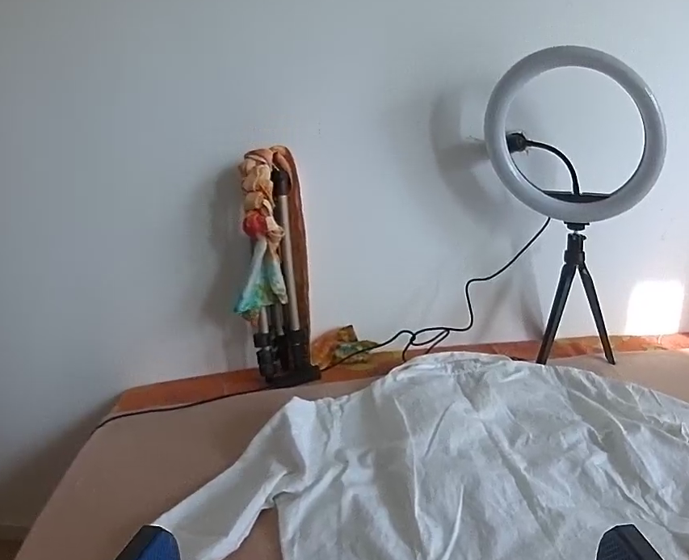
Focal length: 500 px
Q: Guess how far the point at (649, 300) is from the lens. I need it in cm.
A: Around 76.7 centimeters.
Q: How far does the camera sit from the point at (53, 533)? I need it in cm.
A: Roughly 40.4 centimeters.
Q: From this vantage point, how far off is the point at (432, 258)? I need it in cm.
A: The point at (432, 258) sits about 73.2 centimeters away.
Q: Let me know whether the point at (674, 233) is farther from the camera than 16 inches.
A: yes
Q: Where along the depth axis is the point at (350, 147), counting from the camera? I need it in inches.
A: Looks like 27.0 inches.
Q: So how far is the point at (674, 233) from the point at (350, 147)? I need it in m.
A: Roughly 0.574 meters.
